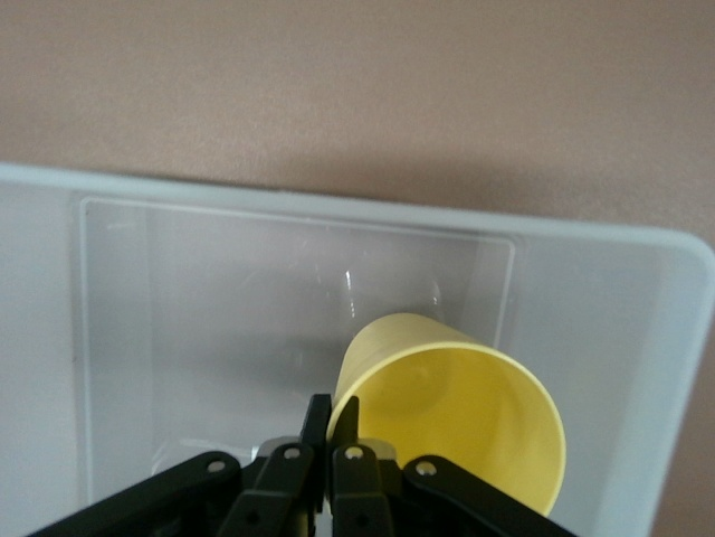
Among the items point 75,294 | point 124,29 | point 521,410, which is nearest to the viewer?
point 521,410

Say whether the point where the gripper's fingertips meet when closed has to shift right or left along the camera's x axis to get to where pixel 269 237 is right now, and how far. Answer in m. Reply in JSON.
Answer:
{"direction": "left", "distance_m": 0.033}

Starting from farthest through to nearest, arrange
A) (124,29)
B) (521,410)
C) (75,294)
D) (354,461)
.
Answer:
1. (75,294)
2. (124,29)
3. (521,410)
4. (354,461)

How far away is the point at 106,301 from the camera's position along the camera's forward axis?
8.27 inches

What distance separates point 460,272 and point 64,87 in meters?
0.20

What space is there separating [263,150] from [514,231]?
4.94 inches

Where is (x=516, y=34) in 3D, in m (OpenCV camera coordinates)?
(0.070, -0.107, 0.193)

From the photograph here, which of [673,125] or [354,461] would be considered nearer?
[354,461]

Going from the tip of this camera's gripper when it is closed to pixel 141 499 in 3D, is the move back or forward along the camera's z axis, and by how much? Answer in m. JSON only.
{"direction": "back", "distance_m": 0.067}

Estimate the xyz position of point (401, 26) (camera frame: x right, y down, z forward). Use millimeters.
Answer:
(18, -109, 191)

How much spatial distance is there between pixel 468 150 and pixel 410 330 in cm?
9.3

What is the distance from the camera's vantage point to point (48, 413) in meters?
0.22

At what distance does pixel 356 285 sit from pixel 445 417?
74 mm

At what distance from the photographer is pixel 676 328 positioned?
22.4cm

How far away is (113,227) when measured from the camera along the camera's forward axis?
7.97 inches

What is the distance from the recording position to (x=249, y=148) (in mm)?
198

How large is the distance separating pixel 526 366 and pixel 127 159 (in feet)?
0.72

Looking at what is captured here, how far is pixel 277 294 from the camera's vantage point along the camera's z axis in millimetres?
213

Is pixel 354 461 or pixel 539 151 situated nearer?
pixel 354 461

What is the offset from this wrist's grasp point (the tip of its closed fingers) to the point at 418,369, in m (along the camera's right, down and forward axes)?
(0.038, -0.016, 0.045)

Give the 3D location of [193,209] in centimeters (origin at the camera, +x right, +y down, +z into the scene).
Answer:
(-7.8, -3.0, 20.2)

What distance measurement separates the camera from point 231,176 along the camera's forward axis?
20.1 centimetres

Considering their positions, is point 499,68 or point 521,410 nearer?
point 521,410

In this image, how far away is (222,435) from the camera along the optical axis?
0.23 meters

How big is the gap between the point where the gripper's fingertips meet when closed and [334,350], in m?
0.06

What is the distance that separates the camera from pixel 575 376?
0.23 meters

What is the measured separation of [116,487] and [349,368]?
0.543ft
